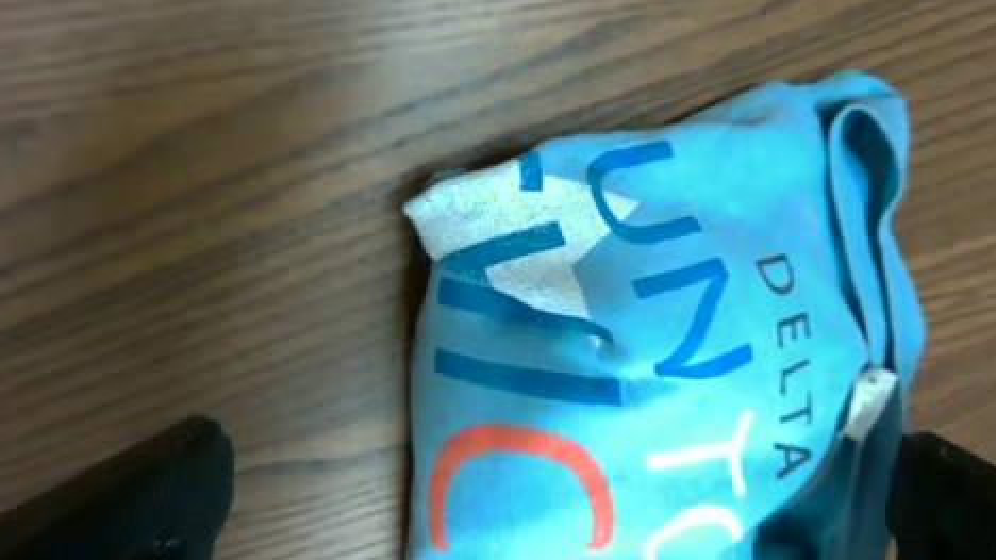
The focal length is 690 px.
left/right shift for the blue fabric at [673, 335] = Right: 3.1 centimeters
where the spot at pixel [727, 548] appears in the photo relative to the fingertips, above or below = Below
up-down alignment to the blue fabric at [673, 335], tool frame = Down: 4.3 centimeters
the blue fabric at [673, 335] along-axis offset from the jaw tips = 8.6 centimeters
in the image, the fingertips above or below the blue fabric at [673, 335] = Below
